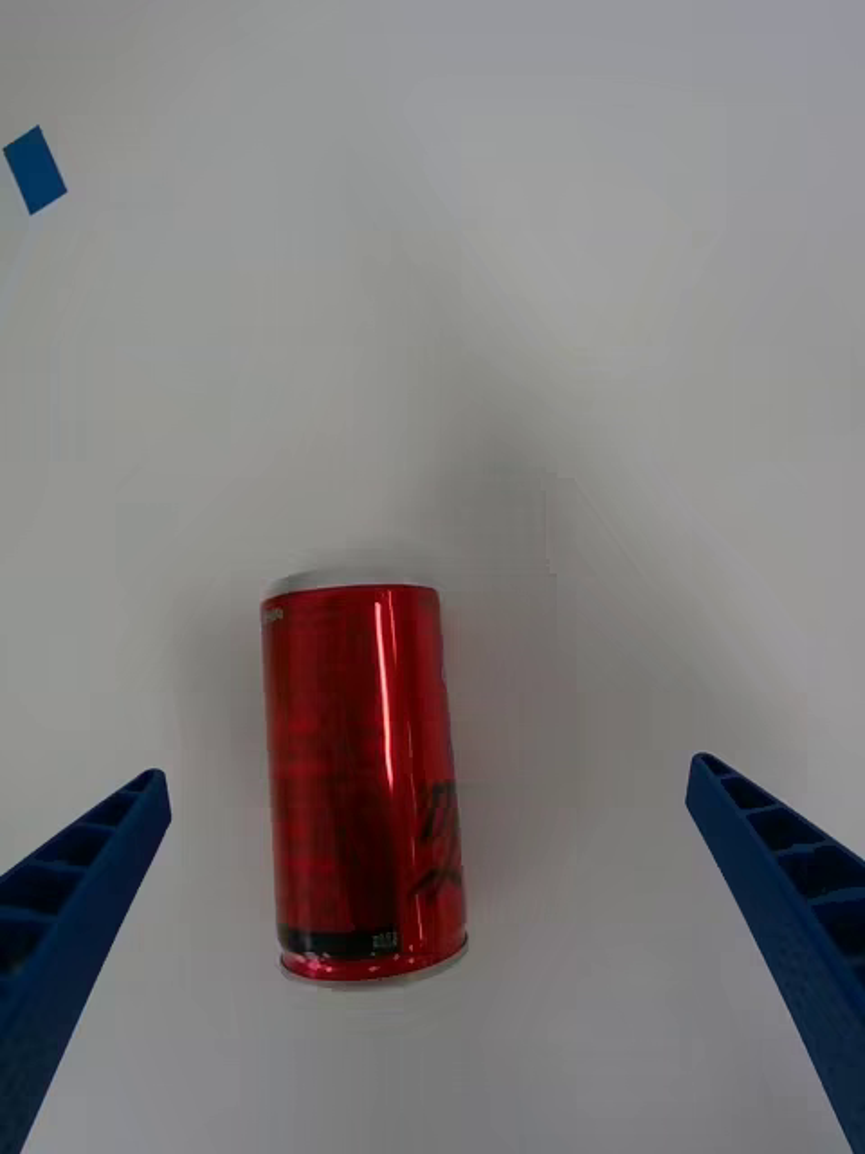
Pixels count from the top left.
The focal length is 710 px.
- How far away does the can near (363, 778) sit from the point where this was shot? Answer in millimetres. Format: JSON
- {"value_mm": 179}
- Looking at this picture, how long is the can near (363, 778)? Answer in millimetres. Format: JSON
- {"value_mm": 98}
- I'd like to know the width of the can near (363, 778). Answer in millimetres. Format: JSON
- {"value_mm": 50}
